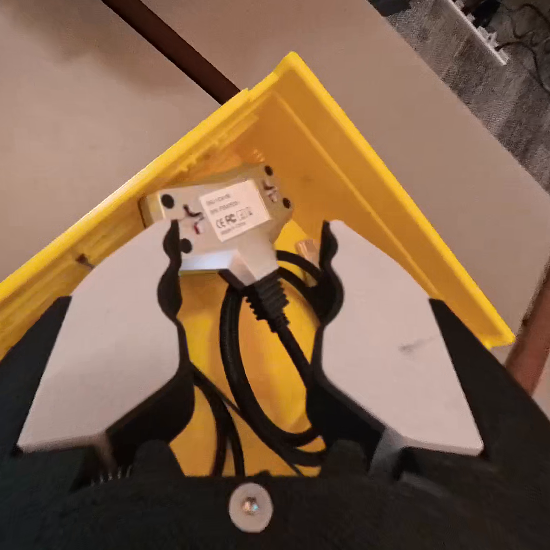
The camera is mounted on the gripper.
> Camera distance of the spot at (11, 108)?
The depth is 21.7 cm.
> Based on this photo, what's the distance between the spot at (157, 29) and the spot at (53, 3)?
It's about 6.8 cm.
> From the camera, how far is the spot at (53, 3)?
The camera is 22.6 cm from the spot at (53, 3).
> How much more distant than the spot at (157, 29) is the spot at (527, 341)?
Looks like 15.0 cm.
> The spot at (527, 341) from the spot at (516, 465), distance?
~40.3 cm
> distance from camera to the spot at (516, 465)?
Looks like 6.4 cm.
